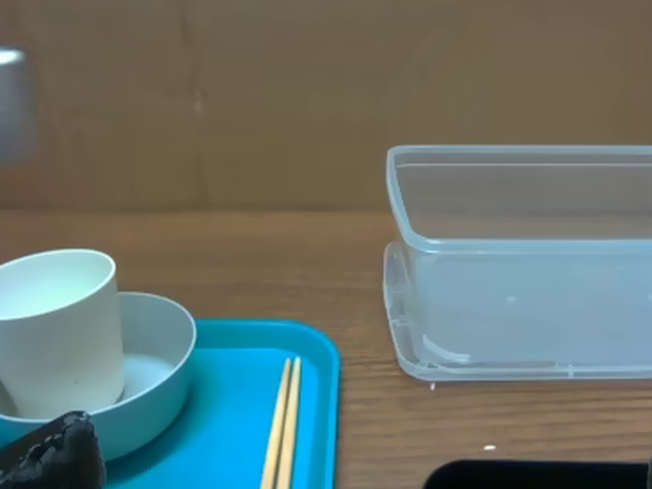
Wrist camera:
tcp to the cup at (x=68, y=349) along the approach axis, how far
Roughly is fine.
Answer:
Approx. 17 cm.
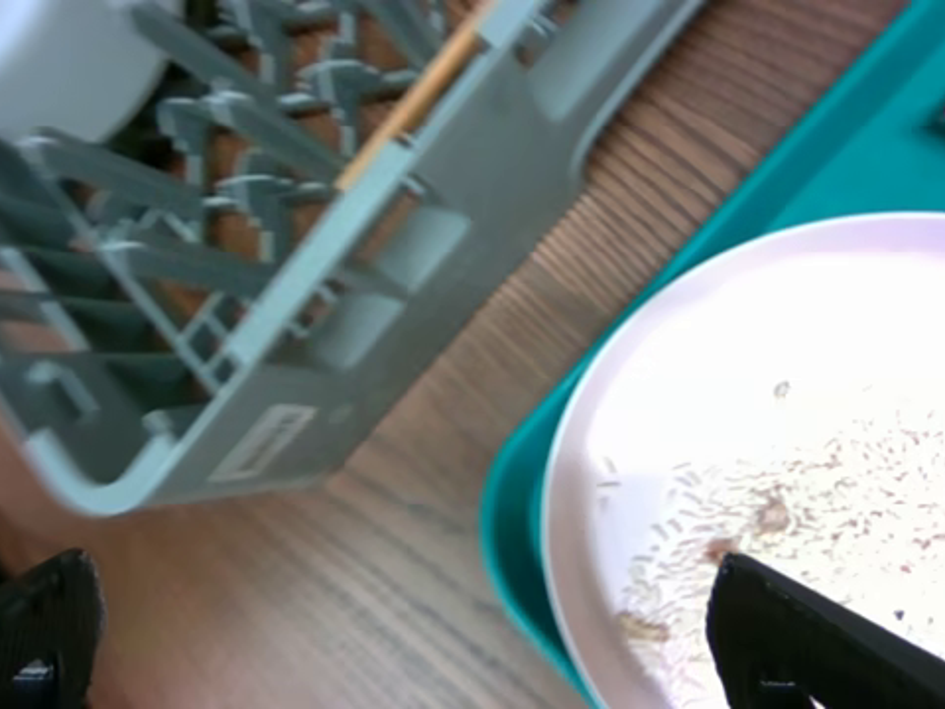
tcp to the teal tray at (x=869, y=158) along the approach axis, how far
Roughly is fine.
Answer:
Approx. 13 cm.
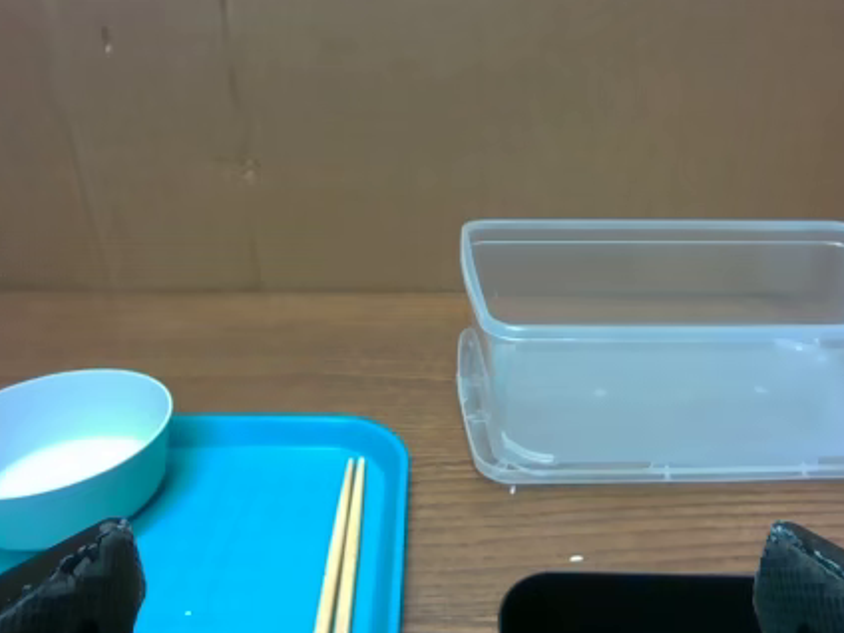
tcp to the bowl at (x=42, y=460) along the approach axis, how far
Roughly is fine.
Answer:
Approx. 24 cm.
